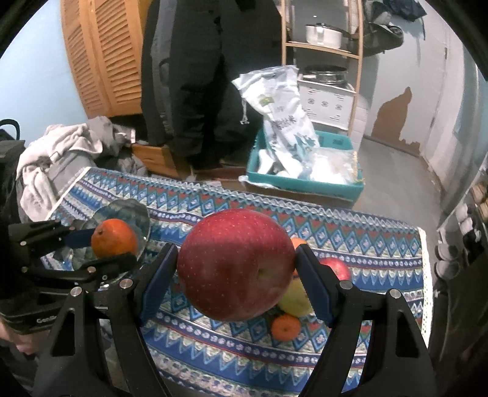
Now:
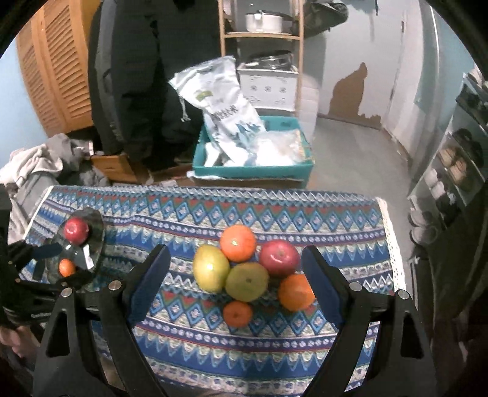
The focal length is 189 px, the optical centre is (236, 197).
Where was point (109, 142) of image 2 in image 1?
[157, 133]
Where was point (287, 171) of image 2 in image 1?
[339, 190]
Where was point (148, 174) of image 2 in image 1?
[190, 171]
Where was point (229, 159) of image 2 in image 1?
[283, 169]
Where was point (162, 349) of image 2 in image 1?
[197, 356]
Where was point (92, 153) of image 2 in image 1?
[133, 141]
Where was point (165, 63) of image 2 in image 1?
[228, 62]
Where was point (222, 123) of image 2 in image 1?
[282, 132]
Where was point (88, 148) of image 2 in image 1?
[130, 135]
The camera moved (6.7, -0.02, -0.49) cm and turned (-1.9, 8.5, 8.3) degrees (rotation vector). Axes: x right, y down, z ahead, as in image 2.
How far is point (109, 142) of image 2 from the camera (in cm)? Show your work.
Same point in image 1: (157, 133)
Lens distortion: too large to triangulate
Estimated depth ~ 62.5 cm
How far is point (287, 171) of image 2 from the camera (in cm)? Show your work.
Same point in image 1: (339, 190)
Lens distortion: too large to triangulate
Estimated depth ~ 51.4 cm
